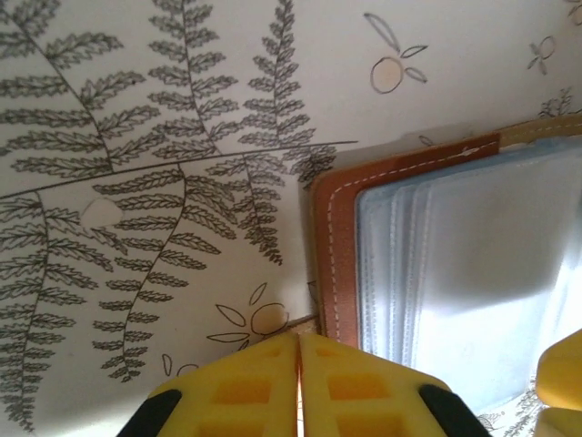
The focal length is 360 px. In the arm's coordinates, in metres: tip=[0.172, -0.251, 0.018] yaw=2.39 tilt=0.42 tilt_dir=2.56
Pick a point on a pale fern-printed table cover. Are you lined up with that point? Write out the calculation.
Pale fern-printed table cover: at (173, 125)
Spot straight below the gripper: (292, 335)
Gap right in the image ≈ -0.023 m
Gap up in the image ≈ 0.059 m
Image right, in the arm's axes = (cos(yaw), sin(yaw)) = (cos(2.39), sin(2.39)) = (-0.731, 0.683)
Image up, in the arm's axes = (-sin(yaw), cos(yaw)) = (-0.683, -0.731)
Move = gap right × image right + gap up × image up = -0.023 × (-0.731, 0.683) + 0.059 × (-0.683, -0.731) = (-0.023, -0.059) m
Goal = tip + move = (0.172, -0.251) + (-0.023, -0.059) = (0.149, -0.310) m
Distance to move = √((-0.023)² + (-0.059)²) = 0.063 m
Lined up (within 0.02 m)? 0.063 ≥ 0.02, so no
